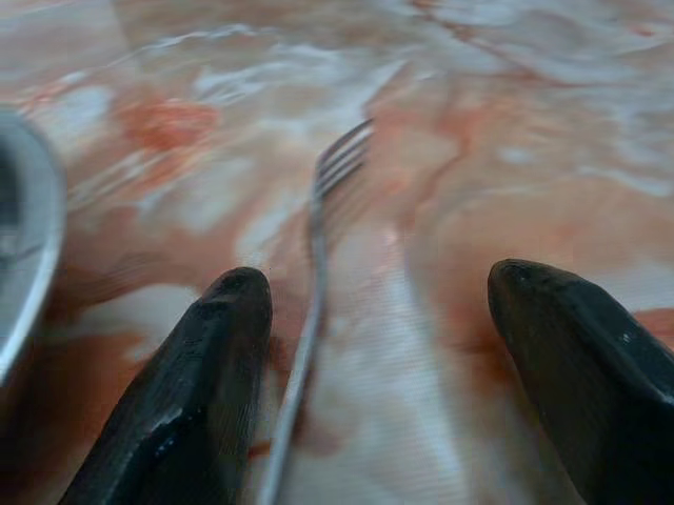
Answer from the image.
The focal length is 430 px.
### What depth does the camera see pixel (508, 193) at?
15.6 centimetres

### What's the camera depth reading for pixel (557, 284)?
7.8 centimetres

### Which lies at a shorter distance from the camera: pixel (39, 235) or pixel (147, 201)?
pixel (39, 235)

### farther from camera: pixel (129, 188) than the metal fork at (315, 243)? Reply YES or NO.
YES

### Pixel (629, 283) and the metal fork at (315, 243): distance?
9.7 centimetres

